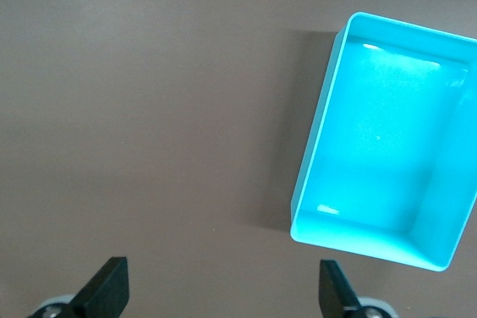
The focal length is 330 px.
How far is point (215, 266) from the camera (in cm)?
59.6
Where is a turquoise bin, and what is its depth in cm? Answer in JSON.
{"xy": [403, 142], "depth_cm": 54.1}
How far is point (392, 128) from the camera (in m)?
0.536
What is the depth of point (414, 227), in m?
0.568
